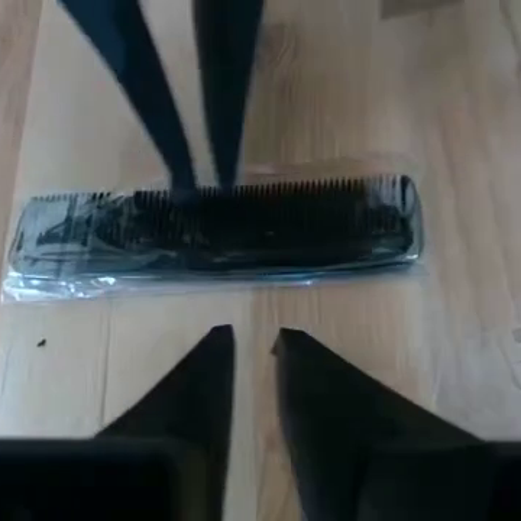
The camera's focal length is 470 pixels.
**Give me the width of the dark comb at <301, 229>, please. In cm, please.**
2.7 cm

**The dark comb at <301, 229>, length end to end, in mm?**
129 mm

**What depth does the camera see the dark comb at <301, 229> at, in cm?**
13.0 cm

